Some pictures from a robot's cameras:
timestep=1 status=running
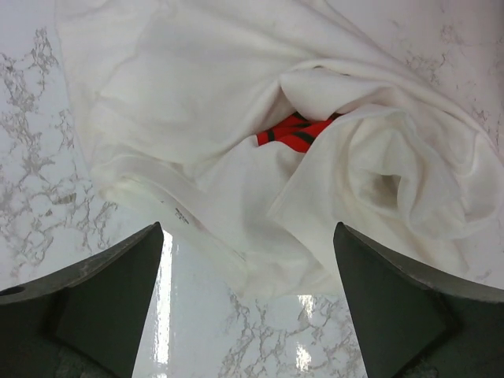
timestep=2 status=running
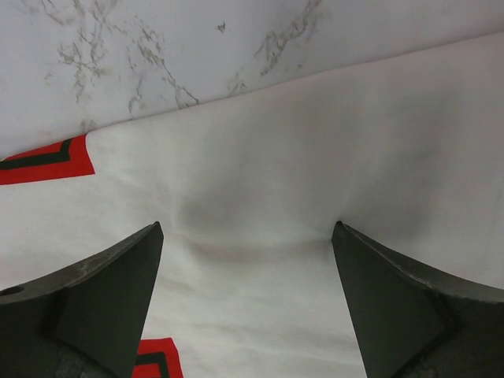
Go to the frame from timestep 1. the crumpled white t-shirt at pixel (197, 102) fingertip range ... 20.4 centimetres
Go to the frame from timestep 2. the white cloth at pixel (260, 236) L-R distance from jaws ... Right: 0.7 centimetres
